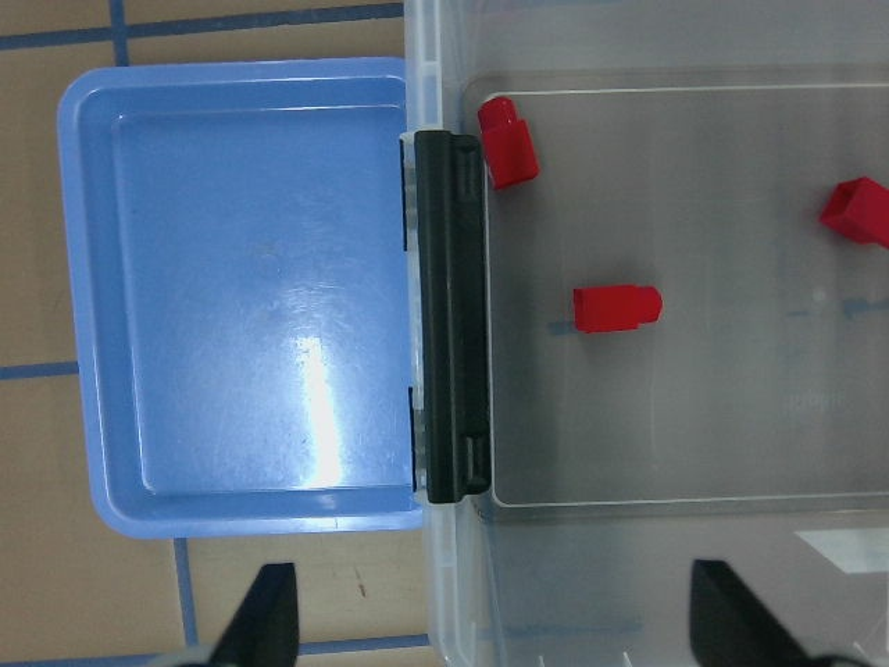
(1) Is the blocks farther from the camera than the clip, or is it the other way around?
Solution: blocks
(2) Tell me the width of one of the blocks in the real world. Answer in cm. Digits only.
Solution: 3.2
(3) How long is one of the blocks physically in cm? Digits only.
Solution: 6.2
